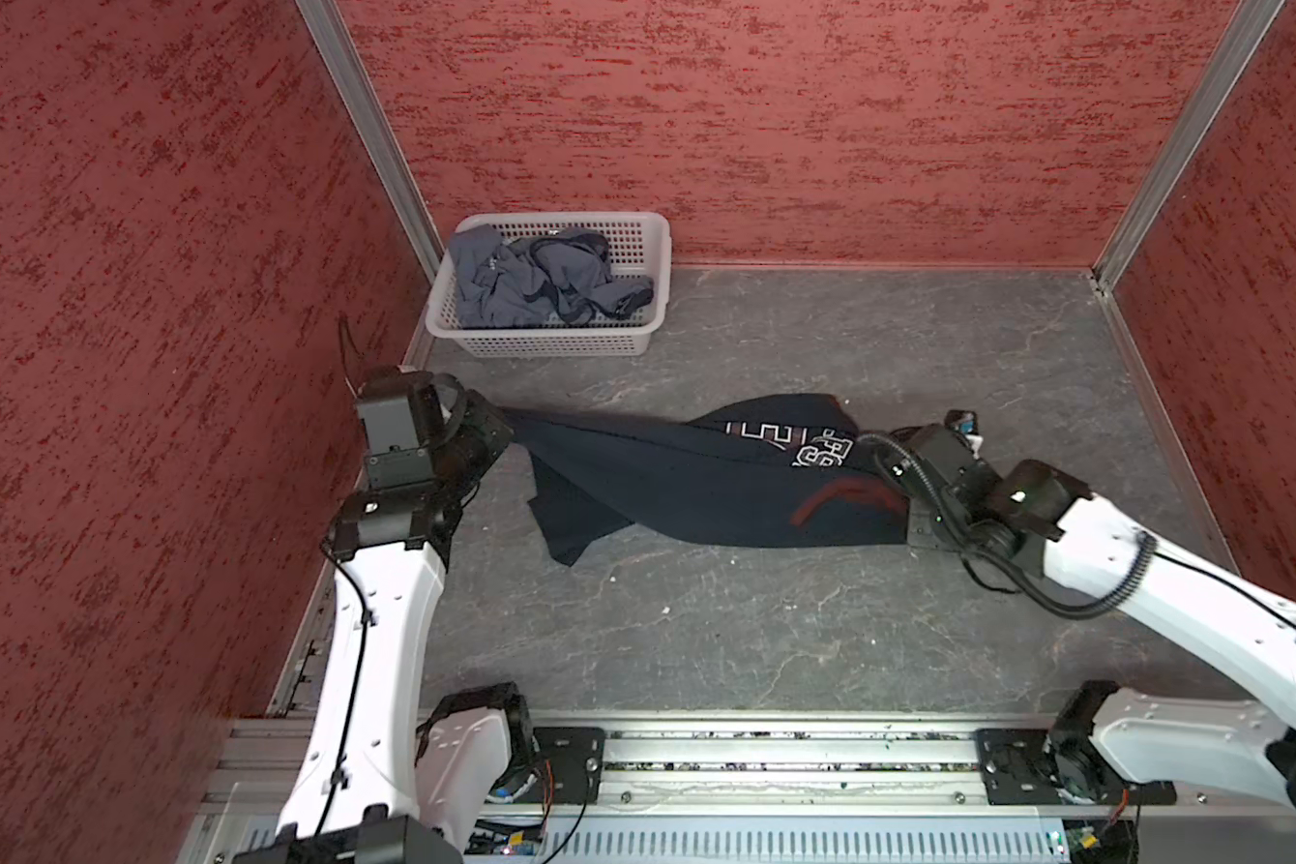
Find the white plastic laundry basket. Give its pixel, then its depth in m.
(639, 244), 1.204 m
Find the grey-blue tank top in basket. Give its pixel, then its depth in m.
(498, 277), 1.108 m
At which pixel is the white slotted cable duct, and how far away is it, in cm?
(569, 844), 70.9 cm
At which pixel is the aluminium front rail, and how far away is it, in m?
(682, 769), 0.764 m
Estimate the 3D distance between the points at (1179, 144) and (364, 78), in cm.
119.2
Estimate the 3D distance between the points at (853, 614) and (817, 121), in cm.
68.7
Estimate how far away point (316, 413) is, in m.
0.917
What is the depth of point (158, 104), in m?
0.674
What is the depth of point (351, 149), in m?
1.012
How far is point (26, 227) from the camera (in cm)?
55.0
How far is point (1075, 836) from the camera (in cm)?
73.1
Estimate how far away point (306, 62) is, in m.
0.906
